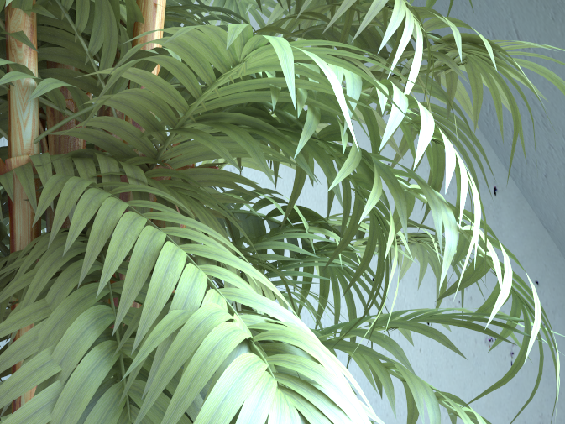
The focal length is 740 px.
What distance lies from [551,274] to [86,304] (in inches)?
68.1

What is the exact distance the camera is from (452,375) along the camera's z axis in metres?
1.85

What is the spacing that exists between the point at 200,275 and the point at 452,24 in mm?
385

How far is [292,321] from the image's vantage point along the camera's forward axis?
40cm

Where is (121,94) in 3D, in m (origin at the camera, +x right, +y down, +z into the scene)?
(-0.10, -0.08, 0.48)

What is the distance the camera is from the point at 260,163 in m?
0.49

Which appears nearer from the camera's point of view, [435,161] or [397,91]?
[397,91]

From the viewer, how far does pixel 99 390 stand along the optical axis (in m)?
0.37

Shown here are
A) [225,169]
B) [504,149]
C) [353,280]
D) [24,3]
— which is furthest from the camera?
[504,149]

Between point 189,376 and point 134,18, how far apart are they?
0.36 m

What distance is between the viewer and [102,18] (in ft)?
1.87

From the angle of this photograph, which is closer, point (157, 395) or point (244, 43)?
point (157, 395)

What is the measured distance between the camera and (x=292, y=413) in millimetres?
308

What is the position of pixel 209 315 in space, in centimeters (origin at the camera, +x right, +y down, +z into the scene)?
(-4, 5, 35)

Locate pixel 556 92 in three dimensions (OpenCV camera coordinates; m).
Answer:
(0.56, -0.25, 1.59)

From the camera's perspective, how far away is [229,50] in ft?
1.39

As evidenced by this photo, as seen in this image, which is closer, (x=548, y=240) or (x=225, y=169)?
(x=225, y=169)

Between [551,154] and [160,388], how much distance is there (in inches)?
61.5

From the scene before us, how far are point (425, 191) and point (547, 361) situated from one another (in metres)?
1.56

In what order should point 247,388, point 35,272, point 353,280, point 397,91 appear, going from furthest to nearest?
point 353,280 → point 397,91 → point 35,272 → point 247,388

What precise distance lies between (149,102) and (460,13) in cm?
132

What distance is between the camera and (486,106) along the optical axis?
1821 mm

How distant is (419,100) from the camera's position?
6.13ft
